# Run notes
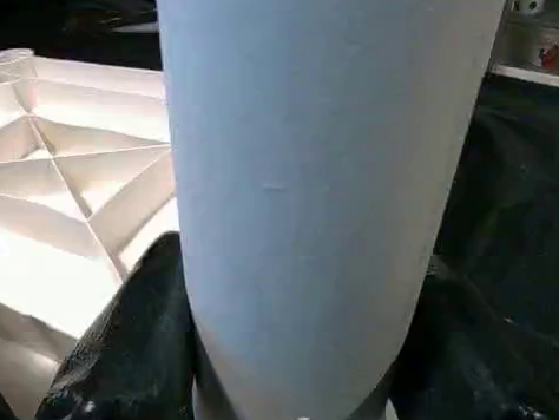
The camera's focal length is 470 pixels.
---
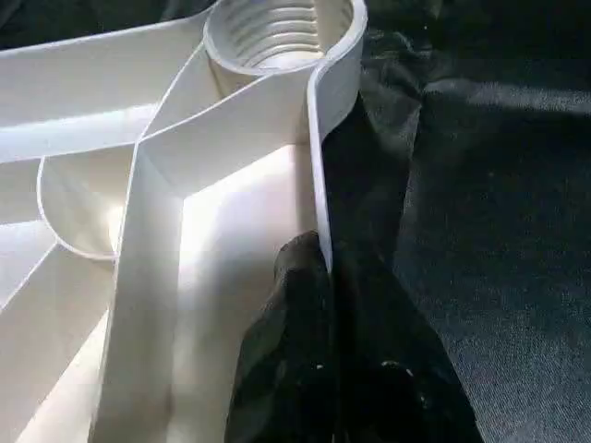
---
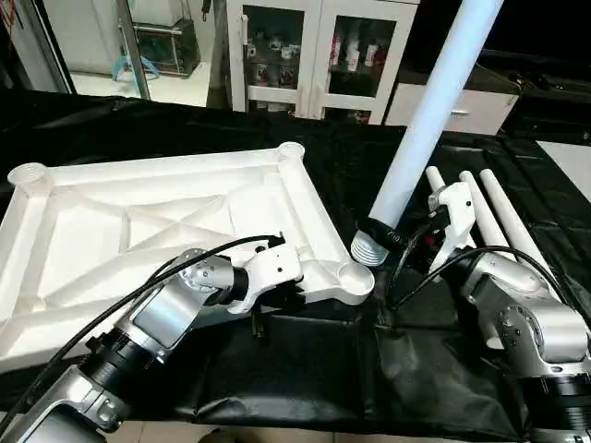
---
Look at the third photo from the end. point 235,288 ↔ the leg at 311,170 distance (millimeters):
21
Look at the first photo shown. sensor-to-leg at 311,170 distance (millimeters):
53
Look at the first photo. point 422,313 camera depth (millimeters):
74
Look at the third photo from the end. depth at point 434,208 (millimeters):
62
